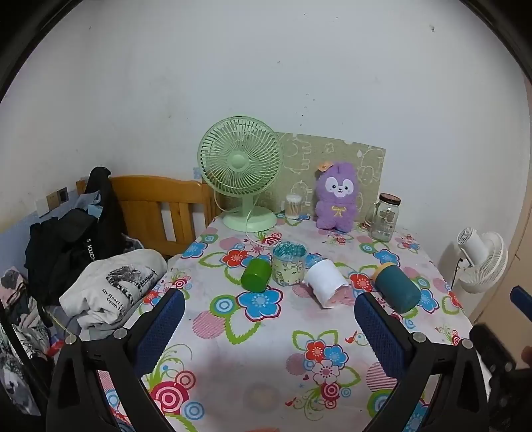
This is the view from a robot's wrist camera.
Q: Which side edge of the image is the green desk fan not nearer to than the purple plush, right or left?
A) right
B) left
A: A
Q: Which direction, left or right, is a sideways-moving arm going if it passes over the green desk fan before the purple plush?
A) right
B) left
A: A
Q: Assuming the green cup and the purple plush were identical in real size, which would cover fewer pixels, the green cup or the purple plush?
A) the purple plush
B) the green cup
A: A
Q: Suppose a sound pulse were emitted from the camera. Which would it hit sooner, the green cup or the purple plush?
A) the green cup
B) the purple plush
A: A
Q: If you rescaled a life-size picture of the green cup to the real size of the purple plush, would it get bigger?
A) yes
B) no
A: A
